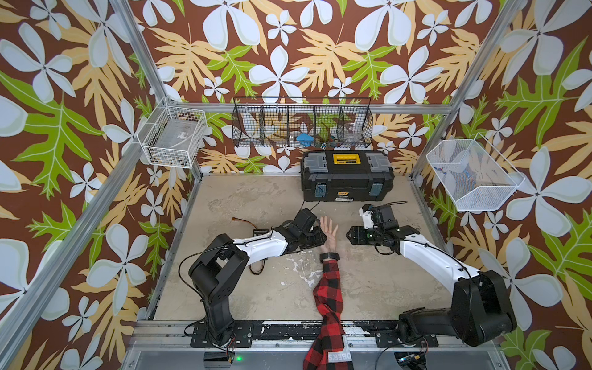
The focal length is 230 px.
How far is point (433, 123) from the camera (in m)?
1.03
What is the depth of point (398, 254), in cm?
62.9
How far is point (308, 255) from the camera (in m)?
0.94
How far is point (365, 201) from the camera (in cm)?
110.1
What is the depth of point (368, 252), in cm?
95.2
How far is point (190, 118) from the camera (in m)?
0.95
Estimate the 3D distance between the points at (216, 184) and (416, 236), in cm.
98.4
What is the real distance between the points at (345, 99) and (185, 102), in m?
0.67
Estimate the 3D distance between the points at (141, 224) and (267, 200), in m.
0.53
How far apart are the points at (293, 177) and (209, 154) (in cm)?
45.2
